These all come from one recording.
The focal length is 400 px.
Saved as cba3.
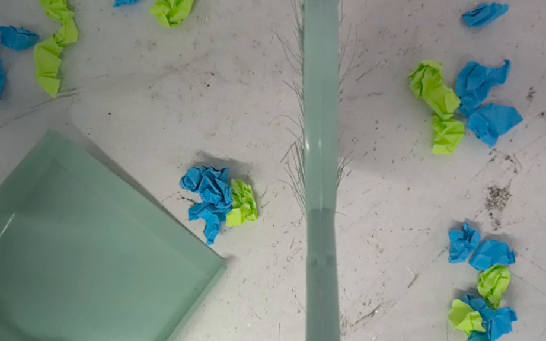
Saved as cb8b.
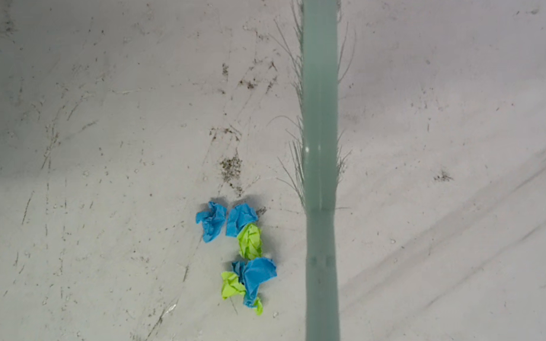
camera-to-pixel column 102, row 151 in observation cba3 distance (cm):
30
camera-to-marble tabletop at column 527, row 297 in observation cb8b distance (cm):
27
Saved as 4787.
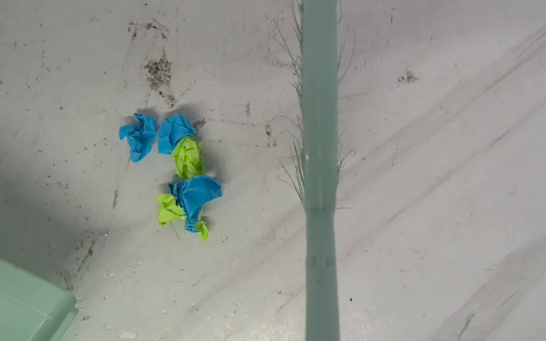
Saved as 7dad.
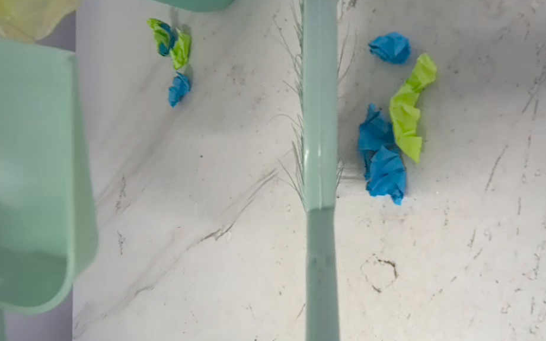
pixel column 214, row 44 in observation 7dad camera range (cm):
36
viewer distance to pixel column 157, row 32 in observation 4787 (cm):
25
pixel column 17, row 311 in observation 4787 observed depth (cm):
23
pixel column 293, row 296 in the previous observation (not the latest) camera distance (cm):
26
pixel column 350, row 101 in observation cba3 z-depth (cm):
27
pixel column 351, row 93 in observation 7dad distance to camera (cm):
25
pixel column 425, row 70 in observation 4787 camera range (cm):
26
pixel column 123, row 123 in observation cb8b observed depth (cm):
30
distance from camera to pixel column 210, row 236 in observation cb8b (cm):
28
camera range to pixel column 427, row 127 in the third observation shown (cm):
26
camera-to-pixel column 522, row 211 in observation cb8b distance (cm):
28
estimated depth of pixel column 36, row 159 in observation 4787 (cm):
25
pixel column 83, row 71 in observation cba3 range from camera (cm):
30
